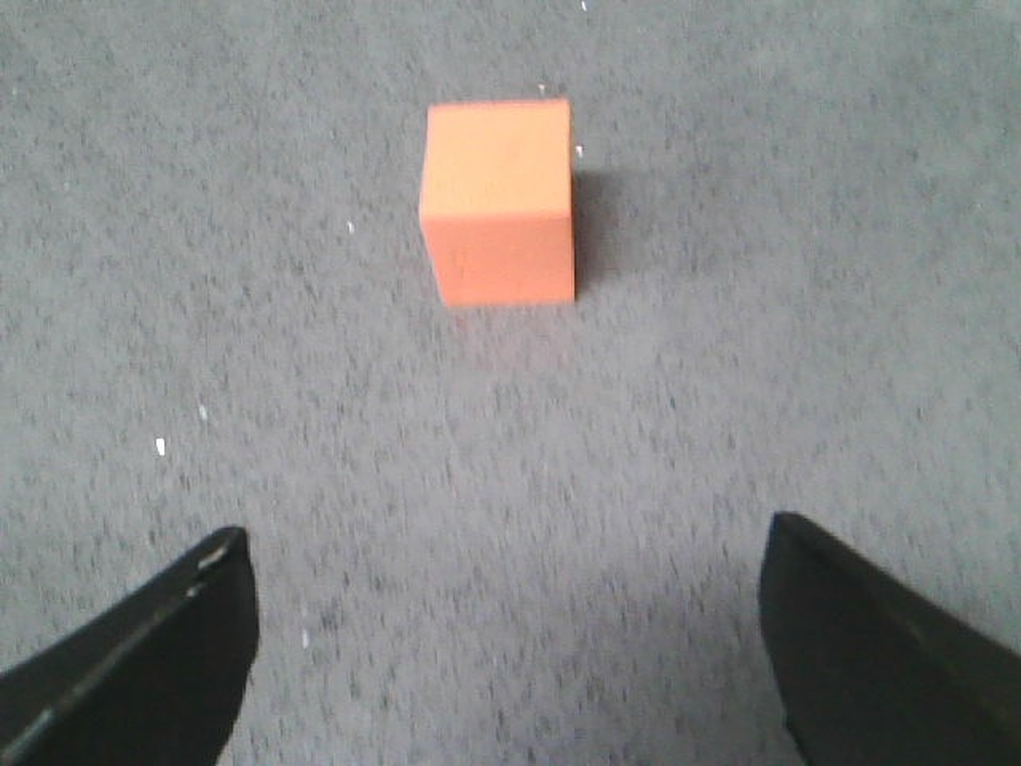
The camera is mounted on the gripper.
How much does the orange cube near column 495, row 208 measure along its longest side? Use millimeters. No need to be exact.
around 85mm

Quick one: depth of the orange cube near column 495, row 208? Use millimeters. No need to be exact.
Maybe 302mm.

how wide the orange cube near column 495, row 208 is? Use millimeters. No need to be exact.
Something like 58mm.

